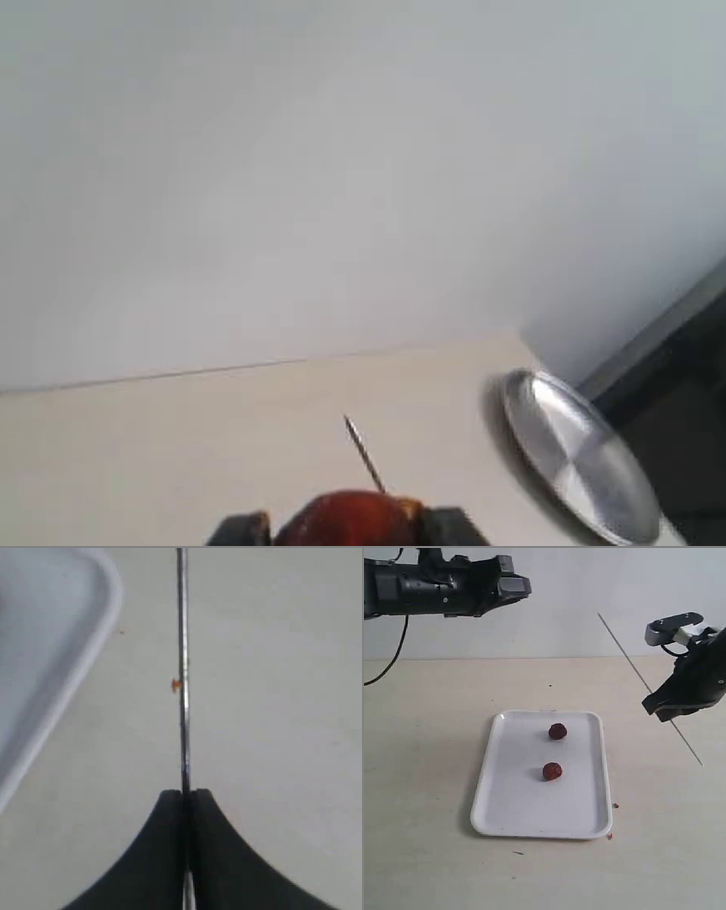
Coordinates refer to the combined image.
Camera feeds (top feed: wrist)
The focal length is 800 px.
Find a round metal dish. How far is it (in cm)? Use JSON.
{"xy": [580, 481], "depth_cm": 80.1}
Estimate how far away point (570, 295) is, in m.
0.966
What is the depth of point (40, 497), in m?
0.393
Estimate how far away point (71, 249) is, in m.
0.358
